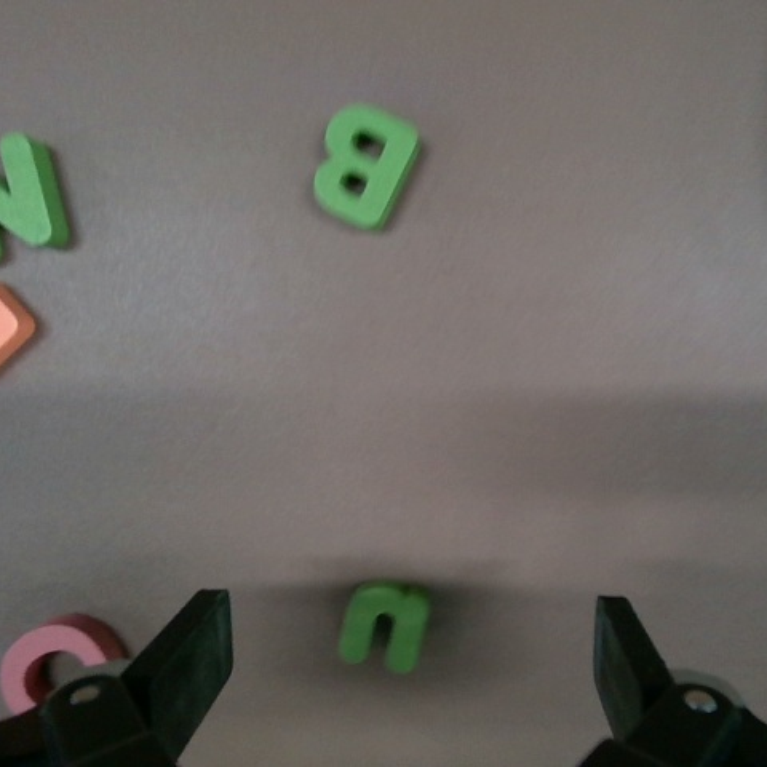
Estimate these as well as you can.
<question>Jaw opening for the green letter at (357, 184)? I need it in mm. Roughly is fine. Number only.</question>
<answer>24</answer>
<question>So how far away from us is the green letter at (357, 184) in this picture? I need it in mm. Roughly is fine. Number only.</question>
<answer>183</answer>
